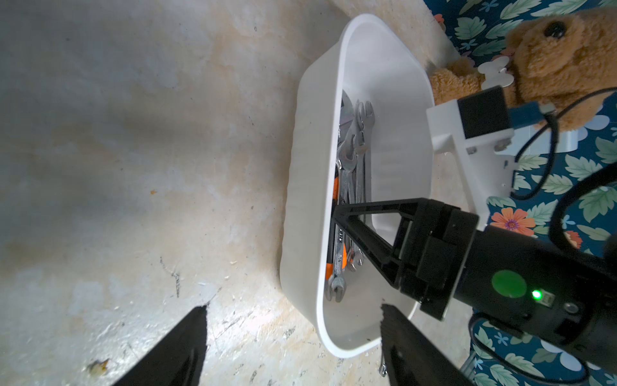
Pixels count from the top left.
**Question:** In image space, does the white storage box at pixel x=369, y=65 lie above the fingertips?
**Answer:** yes

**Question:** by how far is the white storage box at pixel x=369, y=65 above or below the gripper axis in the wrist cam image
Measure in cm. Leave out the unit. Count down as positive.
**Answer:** -9.7

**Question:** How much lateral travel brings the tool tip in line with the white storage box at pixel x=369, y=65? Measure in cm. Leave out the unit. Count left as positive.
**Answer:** -6.5

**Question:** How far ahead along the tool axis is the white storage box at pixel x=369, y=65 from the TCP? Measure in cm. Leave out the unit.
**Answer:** 17.3

